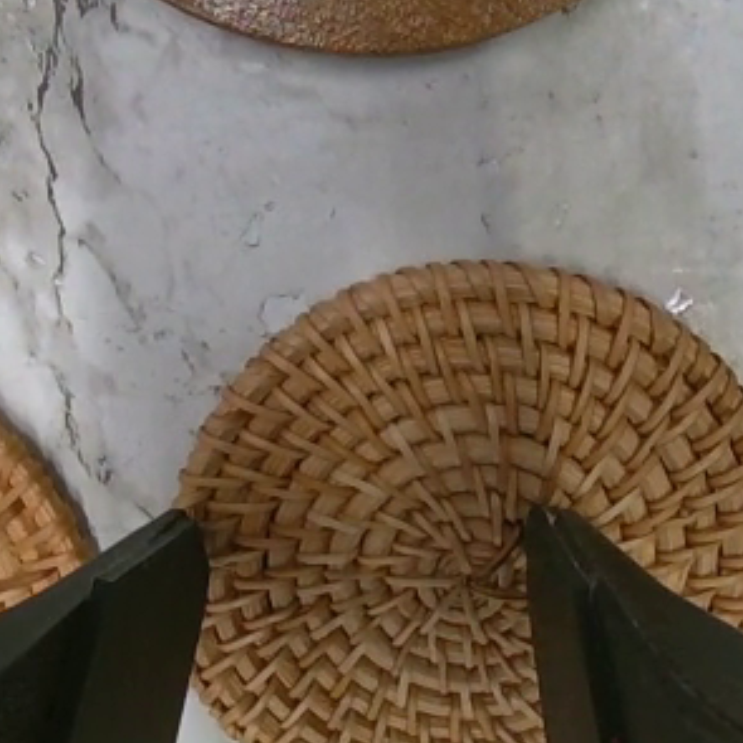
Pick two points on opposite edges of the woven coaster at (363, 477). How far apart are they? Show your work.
Physical size: about 9.6 cm
Edge pixels: (236, 737), (691, 335)
Apparent size = sqrt((691 - 236)^2 + (737 - 335)^2) = 607 px
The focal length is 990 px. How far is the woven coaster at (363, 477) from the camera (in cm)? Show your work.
Distance = focal length * physical size / apparent size = 990 * 9.6 / 607 = 15.7 cm
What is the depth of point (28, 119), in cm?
14.0
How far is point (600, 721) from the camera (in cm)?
9.8
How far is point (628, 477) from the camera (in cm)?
14.8
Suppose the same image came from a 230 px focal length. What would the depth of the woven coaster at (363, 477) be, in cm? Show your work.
Distance = focal length * physical size / apparent size = 230 * 9.6 / 607 = 3.6 cm
